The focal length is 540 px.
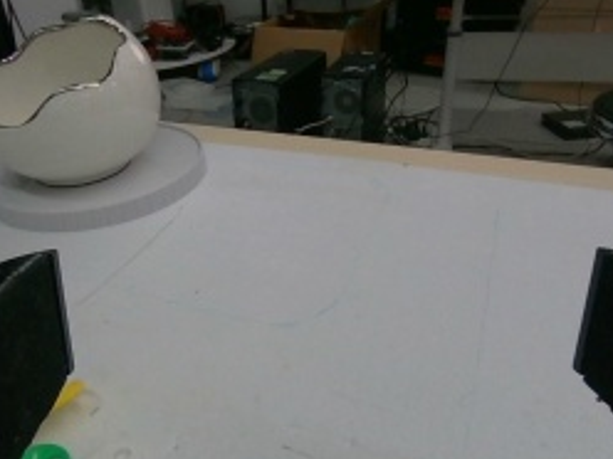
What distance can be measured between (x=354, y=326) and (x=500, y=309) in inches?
2.91

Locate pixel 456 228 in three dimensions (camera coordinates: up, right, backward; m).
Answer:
(0.001, 0.091, -0.340)

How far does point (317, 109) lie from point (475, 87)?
0.775m

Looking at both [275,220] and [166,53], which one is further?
[166,53]

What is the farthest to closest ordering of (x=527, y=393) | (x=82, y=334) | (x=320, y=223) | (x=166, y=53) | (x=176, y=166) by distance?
(x=166, y=53)
(x=176, y=166)
(x=320, y=223)
(x=82, y=334)
(x=527, y=393)

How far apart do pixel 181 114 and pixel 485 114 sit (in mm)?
1311

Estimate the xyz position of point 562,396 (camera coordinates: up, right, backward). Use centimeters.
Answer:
(-6.9, 10.5, -22.7)

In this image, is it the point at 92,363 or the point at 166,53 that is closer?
the point at 92,363

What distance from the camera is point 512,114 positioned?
2.266 m

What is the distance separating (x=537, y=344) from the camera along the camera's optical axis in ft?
0.830

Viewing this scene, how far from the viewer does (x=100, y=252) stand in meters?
0.326

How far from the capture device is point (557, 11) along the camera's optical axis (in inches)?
72.96

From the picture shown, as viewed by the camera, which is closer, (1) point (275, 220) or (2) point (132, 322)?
(2) point (132, 322)

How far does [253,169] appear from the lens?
0.424m

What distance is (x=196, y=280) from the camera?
11.84 inches

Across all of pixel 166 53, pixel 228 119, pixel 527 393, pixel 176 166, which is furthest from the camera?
pixel 166 53

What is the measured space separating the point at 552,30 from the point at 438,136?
0.507 m

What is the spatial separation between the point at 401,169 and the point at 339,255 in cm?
12.5

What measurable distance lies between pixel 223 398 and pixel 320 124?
5.469ft

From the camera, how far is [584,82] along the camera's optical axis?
83.98 inches

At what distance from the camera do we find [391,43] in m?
2.723

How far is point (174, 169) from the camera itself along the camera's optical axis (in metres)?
0.397

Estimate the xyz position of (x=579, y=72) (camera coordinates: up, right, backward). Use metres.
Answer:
(0.501, 0.869, -1.804)
